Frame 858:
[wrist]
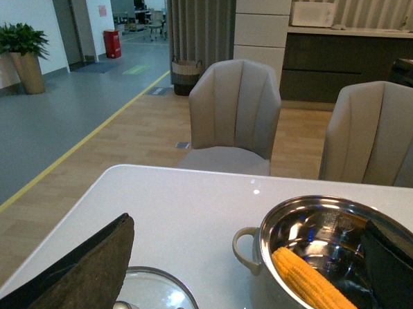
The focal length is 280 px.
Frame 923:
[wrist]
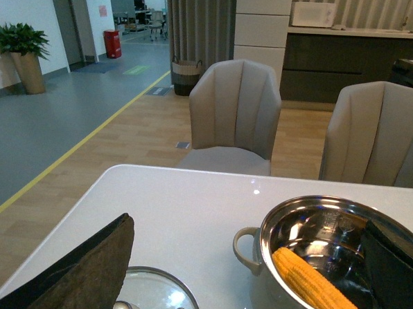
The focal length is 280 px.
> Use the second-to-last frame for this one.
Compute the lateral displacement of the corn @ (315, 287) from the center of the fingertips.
About 10.9 centimeters right.
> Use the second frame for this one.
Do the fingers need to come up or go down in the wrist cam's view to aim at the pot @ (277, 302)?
It has to go down to point at the pot @ (277, 302).
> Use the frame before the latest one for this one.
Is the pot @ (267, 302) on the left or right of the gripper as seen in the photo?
Right, as far as I can tell.
